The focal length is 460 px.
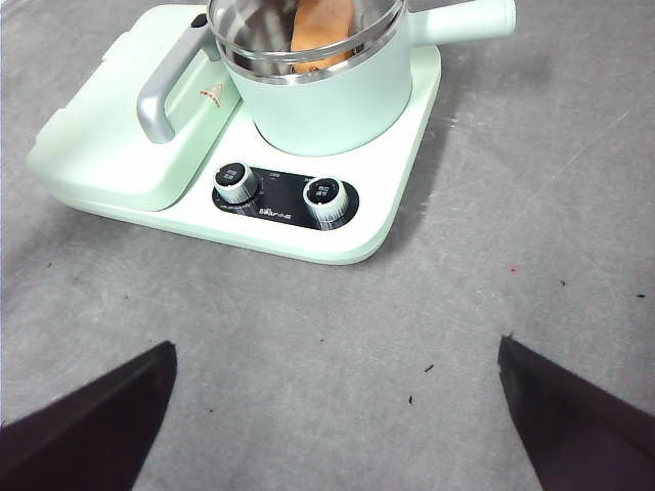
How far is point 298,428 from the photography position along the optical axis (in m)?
0.342

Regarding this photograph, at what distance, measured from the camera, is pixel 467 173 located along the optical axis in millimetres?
432

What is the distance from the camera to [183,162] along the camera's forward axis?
0.405m

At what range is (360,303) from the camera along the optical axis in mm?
385

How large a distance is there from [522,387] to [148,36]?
1.762 feet

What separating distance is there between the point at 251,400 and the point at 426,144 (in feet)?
0.946

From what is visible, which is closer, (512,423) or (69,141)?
(512,423)

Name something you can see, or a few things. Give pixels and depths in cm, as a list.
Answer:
- potato (325, 31): 36.6 cm
- steamer (329, 97): 35.0 cm

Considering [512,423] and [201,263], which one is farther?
[201,263]

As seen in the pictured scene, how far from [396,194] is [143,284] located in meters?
0.252

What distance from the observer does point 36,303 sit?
1.484ft

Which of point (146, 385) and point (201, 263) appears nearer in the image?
point (146, 385)

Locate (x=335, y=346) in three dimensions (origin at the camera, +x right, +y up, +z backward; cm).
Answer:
(0.0, -8.2, -36.9)

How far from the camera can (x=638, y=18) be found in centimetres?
49.3

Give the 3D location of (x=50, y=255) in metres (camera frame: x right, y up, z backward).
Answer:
(-0.296, -0.012, -0.482)

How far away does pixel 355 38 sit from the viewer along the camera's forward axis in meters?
0.328

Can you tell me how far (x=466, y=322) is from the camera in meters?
0.358
